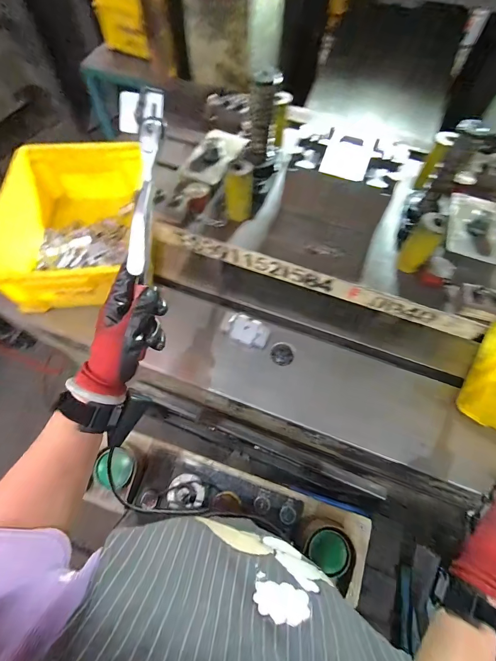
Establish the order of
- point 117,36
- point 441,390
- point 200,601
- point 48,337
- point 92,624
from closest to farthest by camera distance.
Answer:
point 92,624 < point 200,601 < point 441,390 < point 48,337 < point 117,36

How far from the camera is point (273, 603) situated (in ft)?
0.816

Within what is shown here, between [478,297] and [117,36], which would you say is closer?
[478,297]

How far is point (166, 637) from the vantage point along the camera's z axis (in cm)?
20.3

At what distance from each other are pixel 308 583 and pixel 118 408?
26.9cm

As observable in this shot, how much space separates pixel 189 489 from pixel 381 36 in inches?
58.37

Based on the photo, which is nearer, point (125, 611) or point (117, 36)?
point (125, 611)

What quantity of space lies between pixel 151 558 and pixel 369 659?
0.581ft

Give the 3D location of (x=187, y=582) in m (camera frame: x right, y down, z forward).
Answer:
(-0.047, 0.195, 0.243)

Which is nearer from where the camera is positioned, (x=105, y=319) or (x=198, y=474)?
(x=105, y=319)

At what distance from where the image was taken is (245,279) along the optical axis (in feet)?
2.280

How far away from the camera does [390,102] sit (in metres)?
1.139

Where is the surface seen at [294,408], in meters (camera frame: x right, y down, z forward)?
(0.088, 0.149, 0.600)

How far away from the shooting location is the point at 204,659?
19.8 cm

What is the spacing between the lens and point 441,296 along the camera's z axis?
51.6cm

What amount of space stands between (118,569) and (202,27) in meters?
1.109

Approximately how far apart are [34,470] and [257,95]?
0.581 m

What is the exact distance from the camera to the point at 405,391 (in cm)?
52.9

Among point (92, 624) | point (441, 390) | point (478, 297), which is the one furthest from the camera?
point (441, 390)

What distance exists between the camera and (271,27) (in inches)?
34.77

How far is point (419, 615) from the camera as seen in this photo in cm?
39.8

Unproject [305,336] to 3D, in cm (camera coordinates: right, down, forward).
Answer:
(11.0, 1.2, 60.2)

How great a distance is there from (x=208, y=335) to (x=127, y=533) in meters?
0.373
